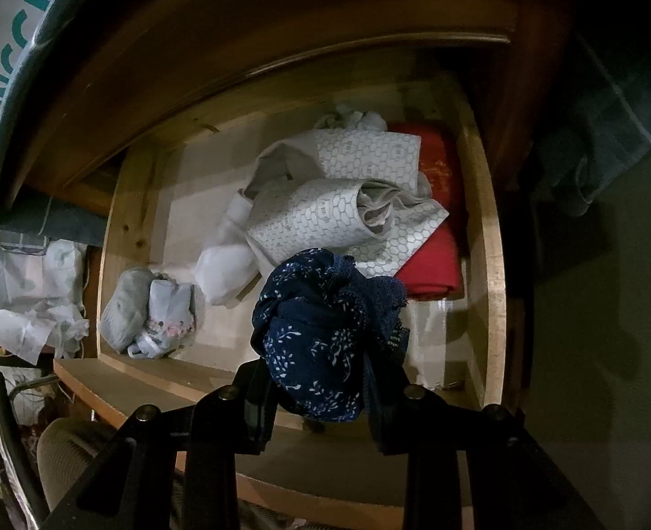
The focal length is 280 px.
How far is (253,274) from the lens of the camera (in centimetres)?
22.6

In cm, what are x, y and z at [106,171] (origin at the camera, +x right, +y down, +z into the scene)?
(-26.6, -11.5, 25.0)

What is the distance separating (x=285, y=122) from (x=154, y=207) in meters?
0.202

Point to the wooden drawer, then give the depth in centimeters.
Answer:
[490,250], 12.7 centimeters

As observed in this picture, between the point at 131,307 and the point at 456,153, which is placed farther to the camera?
the point at 131,307

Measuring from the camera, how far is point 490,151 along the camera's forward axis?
0.156 meters

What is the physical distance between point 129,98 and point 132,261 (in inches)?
9.13

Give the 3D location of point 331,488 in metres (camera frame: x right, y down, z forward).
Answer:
(0.003, 0.085, 0.081)

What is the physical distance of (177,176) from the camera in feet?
1.024

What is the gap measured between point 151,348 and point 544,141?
381mm

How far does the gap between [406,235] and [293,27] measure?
0.116 m

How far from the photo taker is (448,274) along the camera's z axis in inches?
6.10

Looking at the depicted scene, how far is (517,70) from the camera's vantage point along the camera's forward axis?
0.275 feet

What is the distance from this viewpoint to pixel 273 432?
13.4 cm

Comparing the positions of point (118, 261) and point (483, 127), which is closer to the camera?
point (483, 127)

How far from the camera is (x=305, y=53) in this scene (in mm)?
98

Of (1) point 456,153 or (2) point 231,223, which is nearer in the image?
(1) point 456,153

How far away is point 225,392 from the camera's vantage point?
78mm
